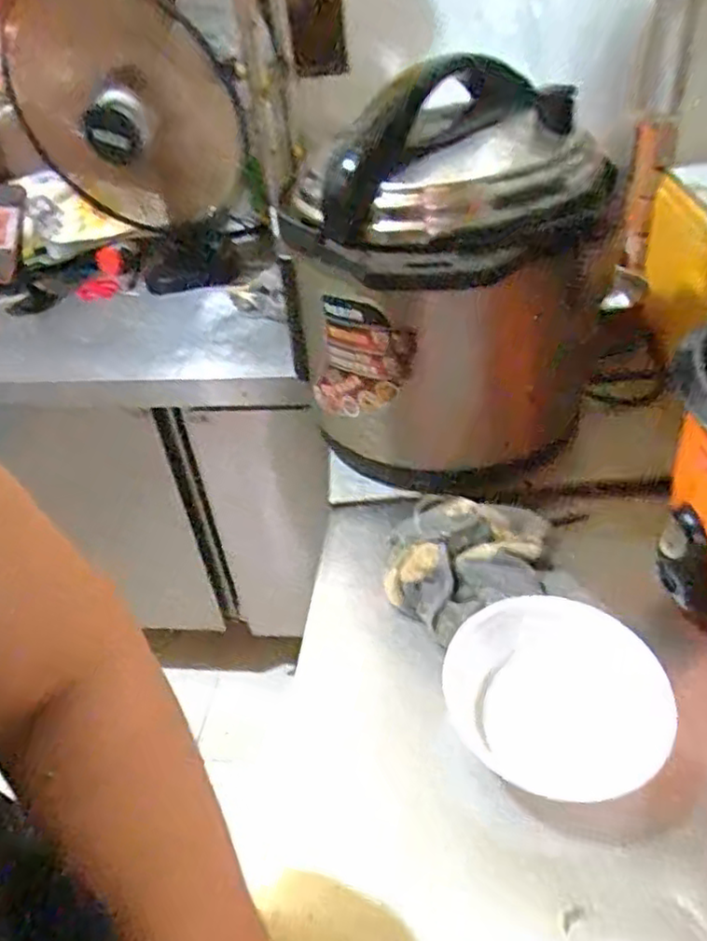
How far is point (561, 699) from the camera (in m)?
0.501
